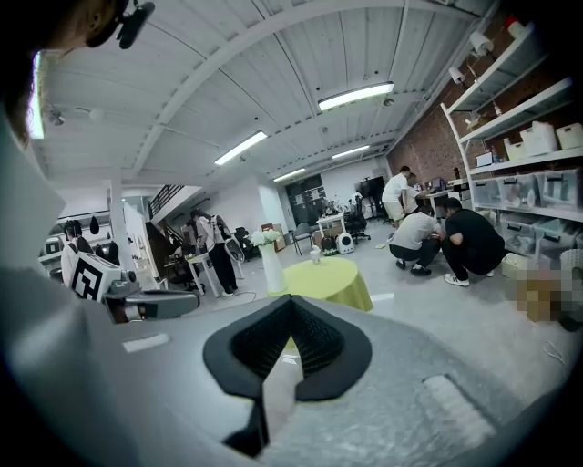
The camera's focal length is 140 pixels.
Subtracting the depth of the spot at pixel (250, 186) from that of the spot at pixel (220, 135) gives -231 centimeters.
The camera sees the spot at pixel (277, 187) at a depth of 541 centimeters.
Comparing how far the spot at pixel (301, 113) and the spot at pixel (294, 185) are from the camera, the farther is the spot at pixel (294, 185).
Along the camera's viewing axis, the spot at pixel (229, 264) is 213 centimeters out.
